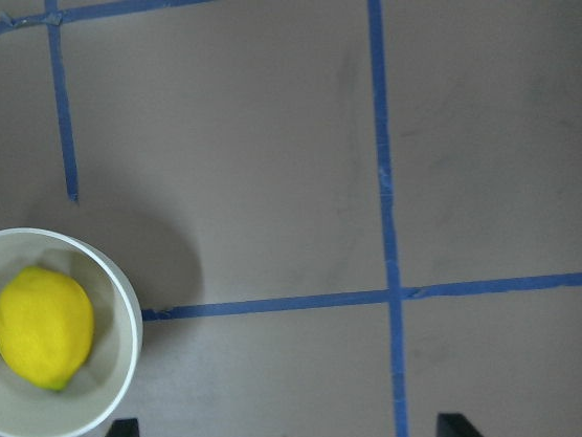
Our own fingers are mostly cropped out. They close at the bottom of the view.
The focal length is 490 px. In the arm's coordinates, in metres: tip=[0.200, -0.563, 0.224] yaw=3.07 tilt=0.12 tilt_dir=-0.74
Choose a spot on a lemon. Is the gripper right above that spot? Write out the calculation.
Lemon: at (43, 319)
Spot straight below the gripper: (291, 313)
Gap right in the picture ≈ -0.174 m
Gap up in the picture ≈ 0.007 m
Picture right, in the arm's axes = (cos(yaw), sin(yaw)) = (cos(3.07), sin(3.07)) = (-0.997, 0.072)
Picture up, in the arm's axes = (-sin(yaw), cos(yaw)) = (-0.072, -0.997)
Move = gap right × picture right + gap up × picture up = -0.174 × (-0.997, 0.072) + 0.007 × (-0.072, -0.997) = (0.173, -0.020) m
Goal = tip + move = (0.200, -0.563) + (0.173, -0.020) = (0.373, -0.583) m
Length of the move = √(0.173² + (-0.020)²) = 0.174 m
Lined up (within 0.02 m)? 0.174 ≥ 0.02, so no
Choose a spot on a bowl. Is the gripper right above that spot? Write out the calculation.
Bowl: at (20, 411)
Spot straight below the gripper: (291, 313)
Gap right in the picture ≈ -0.200 m
Gap up in the picture ≈ -0.063 m
Picture right, in the arm's axes = (cos(yaw), sin(yaw)) = (cos(3.07), sin(3.07)) = (-0.997, 0.072)
Picture up, in the arm's axes = (-sin(yaw), cos(yaw)) = (-0.072, -0.997)
Move = gap right × picture right + gap up × picture up = -0.200 × (-0.997, 0.072) + (-0.063) × (-0.072, -0.997) = (0.204, 0.048) m
Goal = tip + move = (0.200, -0.563) + (0.204, 0.048) = (0.404, -0.515) m
Length of the move = √(0.204² + 0.048²) = 0.210 m
Lined up (within 0.02 m)? 0.210 ≥ 0.02, so no
